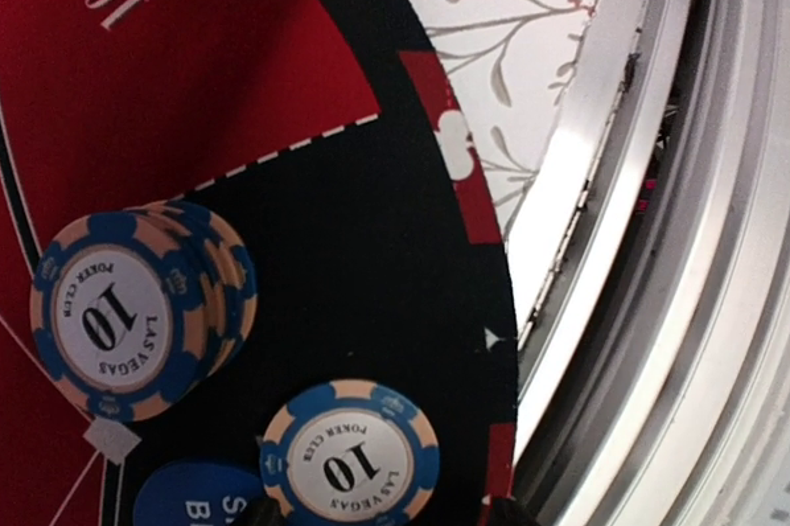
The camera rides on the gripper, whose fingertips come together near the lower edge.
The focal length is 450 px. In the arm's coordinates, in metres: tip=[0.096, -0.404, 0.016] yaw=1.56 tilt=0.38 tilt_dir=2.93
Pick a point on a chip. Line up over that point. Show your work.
Chip: pixel (350, 452)
Where the gripper would land: (384, 516)
Offset right in the picture ≈ -0.007 m
Offset up in the picture ≈ 0.017 m
Picture right, in the arm's axes = (cos(yaw), sin(yaw)) = (cos(1.56), sin(1.56)) = (0.011, 1.000)
Picture up, in the arm's axes = (-sin(yaw), cos(yaw)) = (-1.000, 0.011)
Move = offset right × picture right + offset up × picture up = -0.007 × (0.011, 1.000) + 0.017 × (-1.000, 0.011) = (-0.017, -0.007) m
Goal = tip + move = (0.096, -0.404) + (-0.017, -0.007) = (0.079, -0.411) m
Length of the move = √((-0.017)² + (-0.007)²) = 0.018 m
Lined up to begin with (within 0.02 m)? 0.018 < 0.02, so yes
